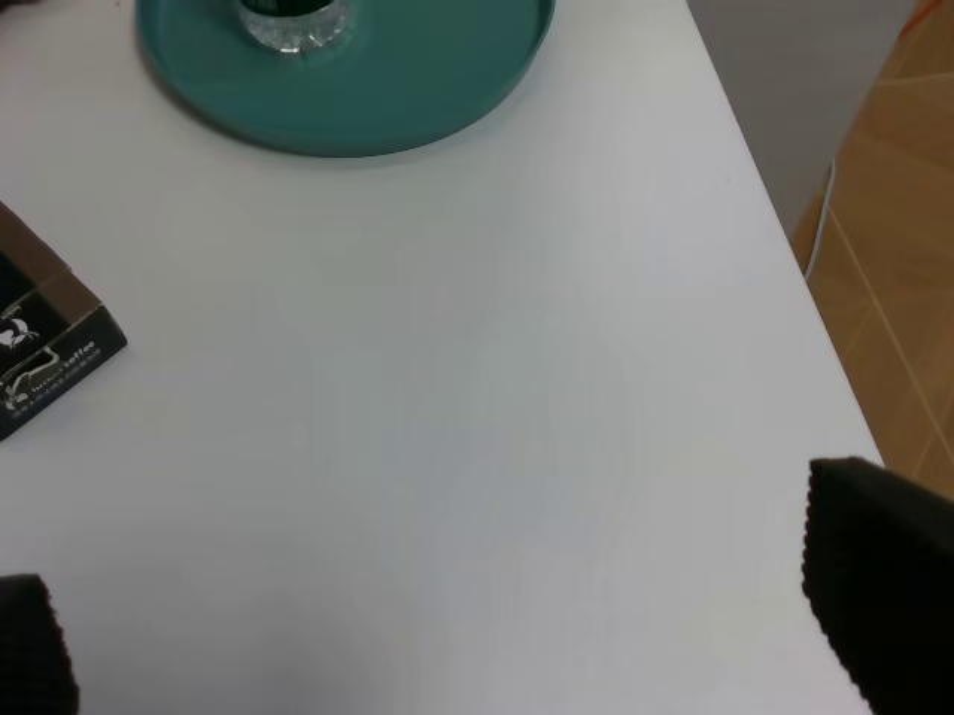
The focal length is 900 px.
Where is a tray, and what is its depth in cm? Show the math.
Location: (359, 105)
Opposite edges: (154, 78), (520, 78)
Apparent size = 520 - 154 = 366 px
Real size: about 16.9 cm
Distance from the camera = focal length * real size / apparent size = 900 * 16.9 / 366 = 41.6 cm
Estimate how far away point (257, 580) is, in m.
0.302
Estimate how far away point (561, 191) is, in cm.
38.8
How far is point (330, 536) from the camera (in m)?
0.309
